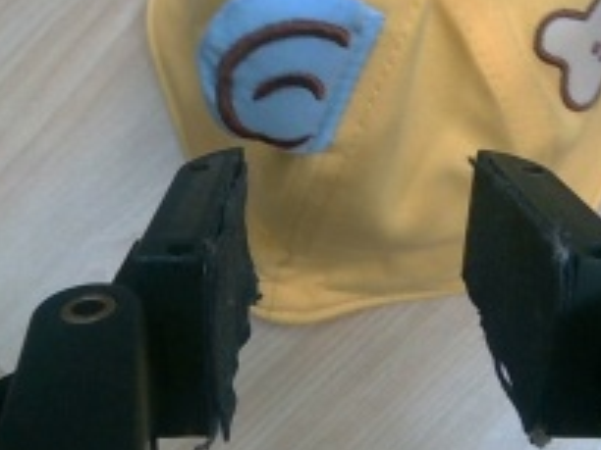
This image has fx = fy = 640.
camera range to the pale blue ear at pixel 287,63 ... 0.14 metres
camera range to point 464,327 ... 0.25 metres
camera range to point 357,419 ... 0.25 metres
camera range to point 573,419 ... 0.08 metres
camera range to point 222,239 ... 0.08 metres
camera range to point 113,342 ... 0.07 metres
